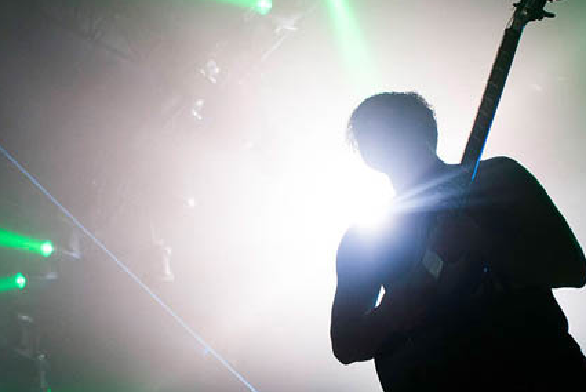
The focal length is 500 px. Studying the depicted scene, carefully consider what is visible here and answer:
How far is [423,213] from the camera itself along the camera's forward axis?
5.13 ft

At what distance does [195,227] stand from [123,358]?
279 centimetres

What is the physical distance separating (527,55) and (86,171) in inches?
218

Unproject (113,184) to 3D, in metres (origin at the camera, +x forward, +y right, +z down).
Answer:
(6.16, -2.31, -0.15)

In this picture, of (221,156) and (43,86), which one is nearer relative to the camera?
(43,86)

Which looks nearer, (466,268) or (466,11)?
(466,268)

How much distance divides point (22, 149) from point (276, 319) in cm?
452

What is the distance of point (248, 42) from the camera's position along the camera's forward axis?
5.18 m

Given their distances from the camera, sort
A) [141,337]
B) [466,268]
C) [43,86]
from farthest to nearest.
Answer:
[141,337] → [43,86] → [466,268]

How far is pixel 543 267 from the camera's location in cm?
134

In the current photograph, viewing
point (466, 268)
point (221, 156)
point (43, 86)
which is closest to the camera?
point (466, 268)

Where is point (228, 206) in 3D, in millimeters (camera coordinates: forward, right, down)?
(6819, -920, 149)

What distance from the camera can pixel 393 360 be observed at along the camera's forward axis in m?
1.39

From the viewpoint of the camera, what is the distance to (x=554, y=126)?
23.6 ft

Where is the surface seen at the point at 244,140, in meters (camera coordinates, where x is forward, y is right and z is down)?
(6.24, -0.63, -0.68)

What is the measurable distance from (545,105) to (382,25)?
2.65 meters

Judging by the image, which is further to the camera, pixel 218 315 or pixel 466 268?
pixel 218 315

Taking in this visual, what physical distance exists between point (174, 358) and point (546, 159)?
20.6ft

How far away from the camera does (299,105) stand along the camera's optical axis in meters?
6.28

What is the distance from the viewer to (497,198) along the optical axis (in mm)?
1441

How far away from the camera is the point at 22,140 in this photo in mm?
5547

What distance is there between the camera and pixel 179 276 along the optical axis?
7209mm

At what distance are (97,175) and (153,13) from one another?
2.19 m
